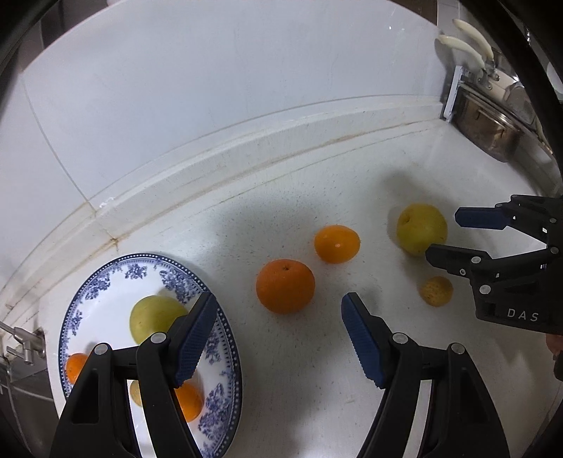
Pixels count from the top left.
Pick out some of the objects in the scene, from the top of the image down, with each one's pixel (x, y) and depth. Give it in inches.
- orange tangerine: [283, 286]; 5.2 in
- small brown longan: [437, 291]; 5.1 in
- blue and white plate: [100, 310]; 5.9 in
- small brown longan: [135, 394]; 3.8 in
- orange tangerine: [190, 400]; 3.9 in

